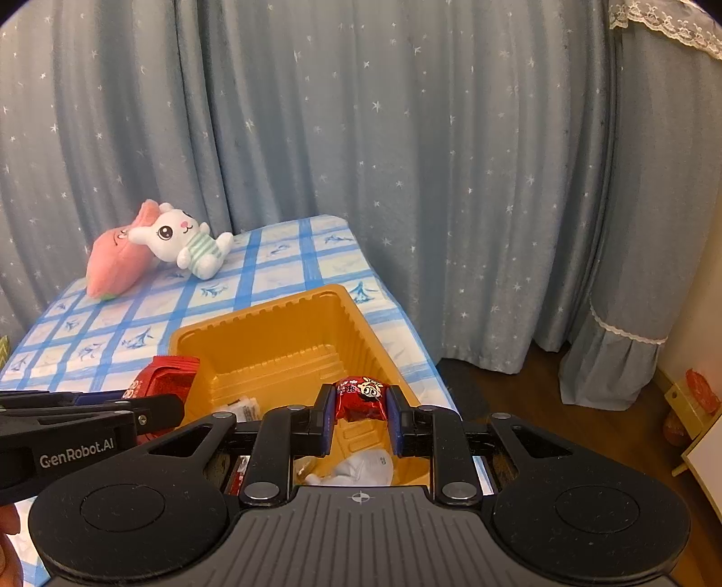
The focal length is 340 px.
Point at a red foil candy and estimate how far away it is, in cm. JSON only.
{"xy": [359, 396], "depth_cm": 13.3}
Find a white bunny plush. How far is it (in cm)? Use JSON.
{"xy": [184, 241], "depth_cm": 52.9}
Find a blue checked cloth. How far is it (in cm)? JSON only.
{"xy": [86, 343], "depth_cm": 44.6}
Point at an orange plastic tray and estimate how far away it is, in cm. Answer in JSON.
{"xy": [274, 353], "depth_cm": 38.9}
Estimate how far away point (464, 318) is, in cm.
119.0
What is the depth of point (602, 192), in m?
0.89
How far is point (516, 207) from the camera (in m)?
0.91
